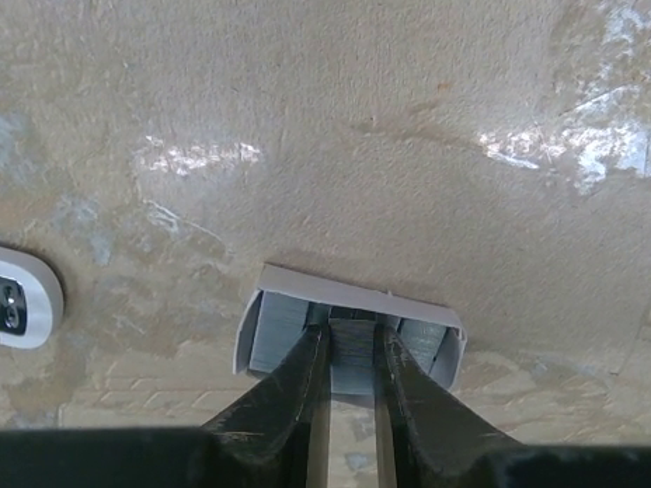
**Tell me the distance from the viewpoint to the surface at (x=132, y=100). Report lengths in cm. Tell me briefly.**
Close to 13.6 cm.

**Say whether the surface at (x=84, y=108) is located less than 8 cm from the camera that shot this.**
No.

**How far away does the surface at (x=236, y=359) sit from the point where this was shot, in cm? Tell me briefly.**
15.8 cm, roughly.

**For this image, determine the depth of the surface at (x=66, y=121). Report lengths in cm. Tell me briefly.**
Looks like 14.0 cm.

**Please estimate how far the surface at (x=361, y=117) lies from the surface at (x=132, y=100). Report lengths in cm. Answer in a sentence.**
The distance is about 5.5 cm.

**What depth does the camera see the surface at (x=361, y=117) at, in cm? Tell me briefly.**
13.1 cm from the camera.

